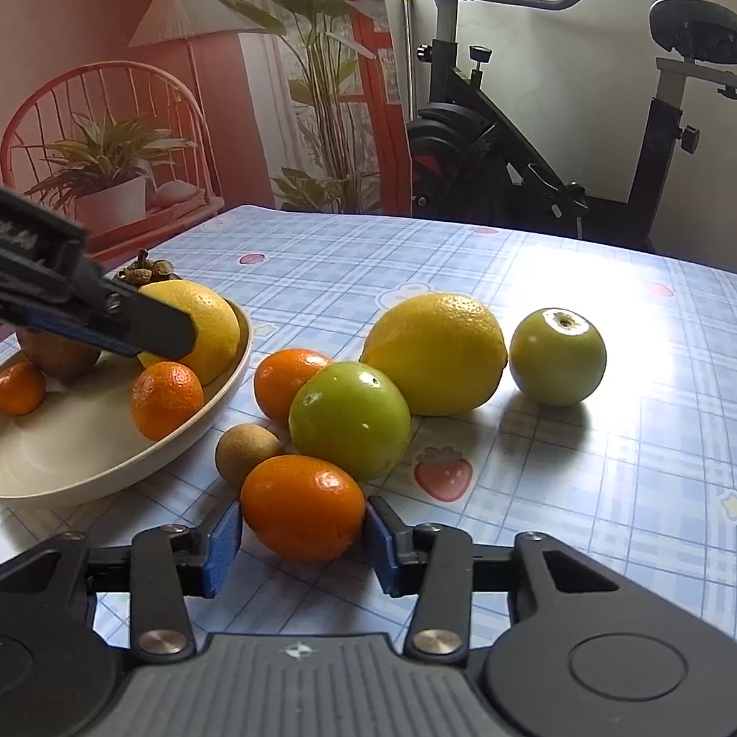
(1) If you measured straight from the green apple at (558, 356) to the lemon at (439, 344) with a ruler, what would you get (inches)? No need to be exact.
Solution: Approximately 2 inches
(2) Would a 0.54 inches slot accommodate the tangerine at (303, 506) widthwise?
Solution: No
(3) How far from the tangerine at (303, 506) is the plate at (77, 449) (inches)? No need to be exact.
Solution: Approximately 6 inches
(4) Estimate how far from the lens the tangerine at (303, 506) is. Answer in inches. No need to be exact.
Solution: Approximately 5 inches
